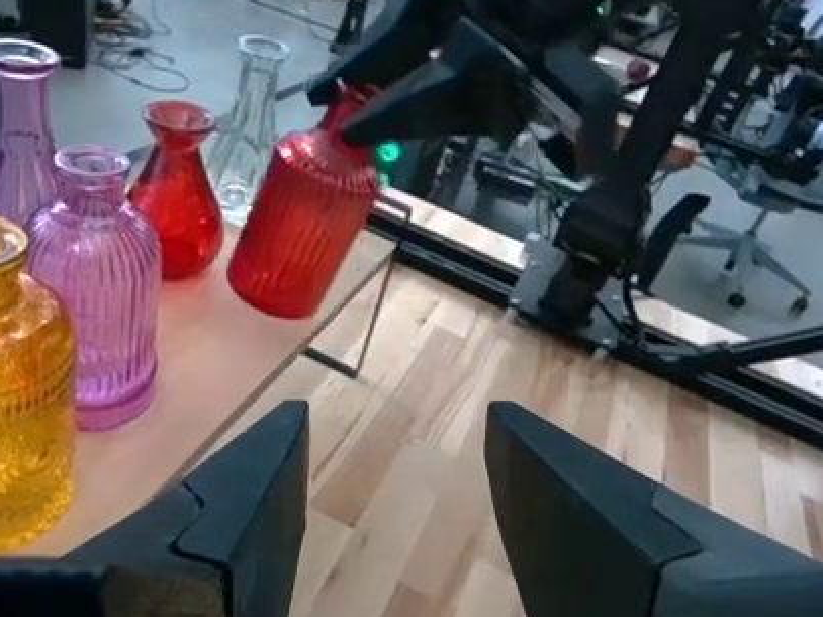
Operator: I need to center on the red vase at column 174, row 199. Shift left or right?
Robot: left
